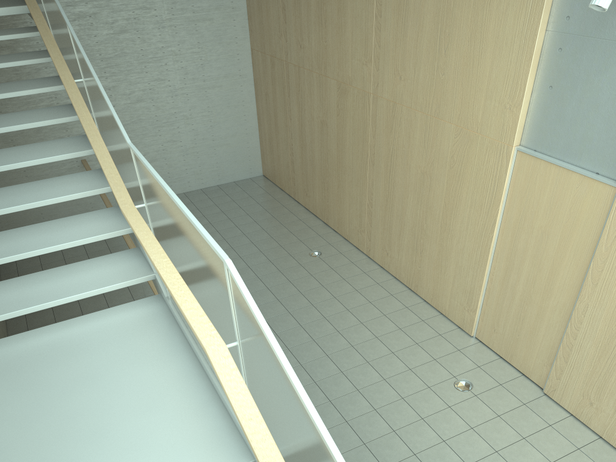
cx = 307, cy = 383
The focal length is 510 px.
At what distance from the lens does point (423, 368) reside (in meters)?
5.39

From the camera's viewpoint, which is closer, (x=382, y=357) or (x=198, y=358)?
(x=198, y=358)

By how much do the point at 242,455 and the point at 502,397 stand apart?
334 cm

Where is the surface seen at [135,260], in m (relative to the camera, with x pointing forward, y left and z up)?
(3.81, 1.29, 0.92)

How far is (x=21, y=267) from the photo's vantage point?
7.36 metres

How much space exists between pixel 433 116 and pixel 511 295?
196cm

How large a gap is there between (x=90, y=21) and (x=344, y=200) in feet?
14.4

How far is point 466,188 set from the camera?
16.6ft

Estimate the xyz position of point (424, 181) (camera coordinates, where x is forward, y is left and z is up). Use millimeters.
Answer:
(5578, -1270, 2211)

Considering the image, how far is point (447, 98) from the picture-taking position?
488cm

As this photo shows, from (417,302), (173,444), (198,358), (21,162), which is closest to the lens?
(173,444)

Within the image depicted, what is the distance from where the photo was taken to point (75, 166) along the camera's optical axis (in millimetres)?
8169

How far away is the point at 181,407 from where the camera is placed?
2828mm

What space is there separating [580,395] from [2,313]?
4.69 metres

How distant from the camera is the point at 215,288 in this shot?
2.14m

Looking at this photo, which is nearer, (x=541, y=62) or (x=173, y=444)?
(x=173, y=444)

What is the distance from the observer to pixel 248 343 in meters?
1.94

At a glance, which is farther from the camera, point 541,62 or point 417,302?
point 417,302

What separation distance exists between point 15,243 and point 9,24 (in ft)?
17.1

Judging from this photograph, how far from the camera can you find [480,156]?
474 centimetres

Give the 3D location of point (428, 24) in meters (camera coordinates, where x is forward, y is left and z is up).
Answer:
(4.78, -1.12, 3.36)

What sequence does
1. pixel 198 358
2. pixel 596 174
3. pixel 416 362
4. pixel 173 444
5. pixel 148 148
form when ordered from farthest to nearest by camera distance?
pixel 148 148, pixel 416 362, pixel 596 174, pixel 198 358, pixel 173 444

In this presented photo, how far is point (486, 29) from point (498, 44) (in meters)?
0.19
